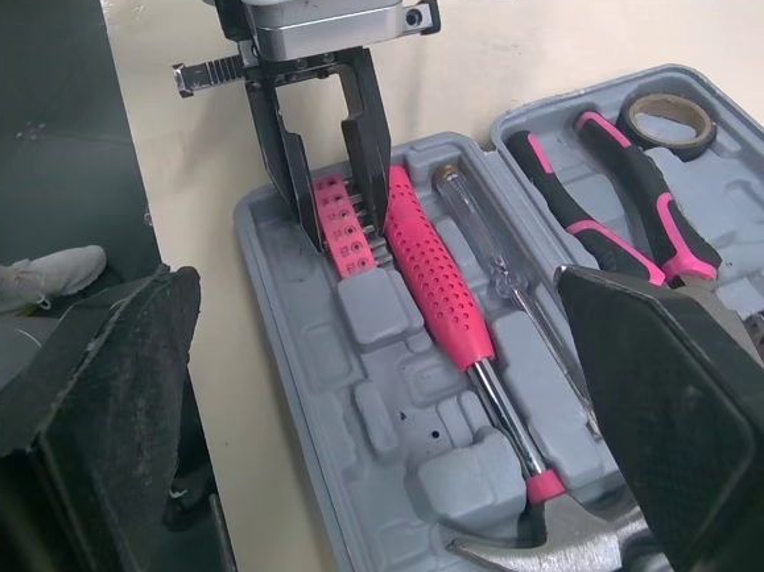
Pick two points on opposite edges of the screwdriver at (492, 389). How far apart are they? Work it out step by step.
Physical span ≈ 13.0 cm
Edges: (389, 198), (550, 497)
Apparent span = √((550 − 389)² + (497 − 198)²) = 340 px
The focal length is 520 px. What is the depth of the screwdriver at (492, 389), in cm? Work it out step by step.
Depth = focal length × physical span ÷ apparent span = 520 × 13.0 ÷ 340 = 19.9 cm
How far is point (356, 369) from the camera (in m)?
0.194
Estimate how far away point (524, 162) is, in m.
0.239
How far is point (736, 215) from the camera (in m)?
0.223
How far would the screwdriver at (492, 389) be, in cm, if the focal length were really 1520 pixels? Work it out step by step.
Depth = focal length × physical span ÷ apparent span = 1520 × 13.0 ÷ 340 = 58.1 cm
